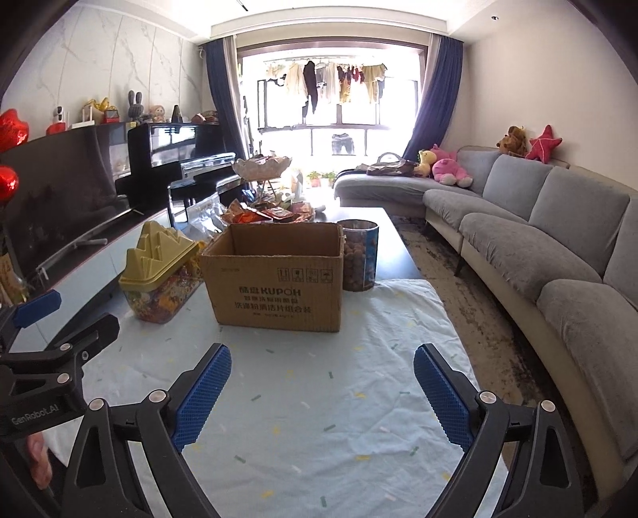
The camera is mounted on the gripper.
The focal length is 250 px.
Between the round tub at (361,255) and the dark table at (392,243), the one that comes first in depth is the round tub.
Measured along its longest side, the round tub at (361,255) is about 6 inches.
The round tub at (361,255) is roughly 3 inches across.
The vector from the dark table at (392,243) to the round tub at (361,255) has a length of 13 inches.
